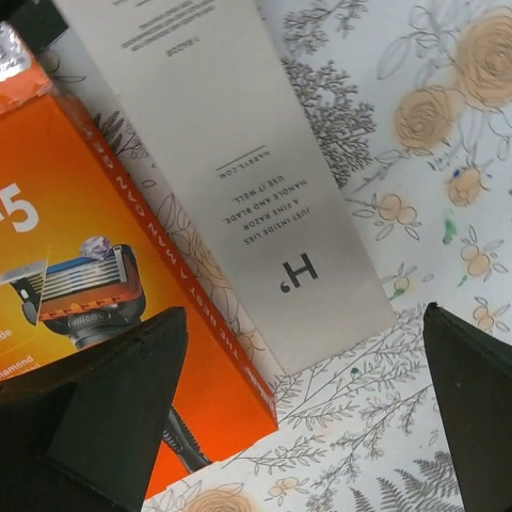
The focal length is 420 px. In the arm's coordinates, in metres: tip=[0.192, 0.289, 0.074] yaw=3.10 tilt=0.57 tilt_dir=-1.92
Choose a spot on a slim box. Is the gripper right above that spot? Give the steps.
Slim box: at (193, 72)
Going straight down, the gripper lands at: (294, 288)
Offset right in the picture ≈ -0.033 m
Offset up in the picture ≈ 0.081 m
Picture right, in the arm's axes = (cos(yaw), sin(yaw)) = (cos(3.10), sin(3.10)) = (-0.999, 0.042)
Picture up, in the arm's axes = (-sin(yaw), cos(yaw)) = (-0.042, -0.999)
Move = offset right × picture right + offset up × picture up = -0.033 × (-0.999, 0.042) + 0.081 × (-0.042, -0.999) = (0.030, -0.082) m
Target = tip + move = (0.192, 0.289) + (0.030, -0.082) = (0.222, 0.207) m
Distance to move = √(0.030² + (-0.082)²) = 0.087 m
Lined up (within 0.02 m)? 0.087 ≥ 0.02, so no
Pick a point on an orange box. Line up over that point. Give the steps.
Orange box: at (50, 191)
Going straight down, the gripper lands at: (294, 288)
Offset right in the picture ≈ -0.090 m
Offset up in the picture ≈ 0.040 m
Picture right, in the arm's axes = (cos(yaw), sin(yaw)) = (cos(3.10), sin(3.10)) = (-0.999, 0.042)
Picture up, in the arm's axes = (-sin(yaw), cos(yaw)) = (-0.042, -0.999)
Move = offset right × picture right + offset up × picture up = -0.090 × (-0.999, 0.042) + 0.040 × (-0.042, -0.999) = (0.088, -0.044) m
Target = tip + move = (0.192, 0.289) + (0.088, -0.044) = (0.280, 0.245) m
Distance to move = √(0.088² + (-0.044)²) = 0.098 m
Lined up before the move (within 0.02 m)? 0.098 ≥ 0.02, so no
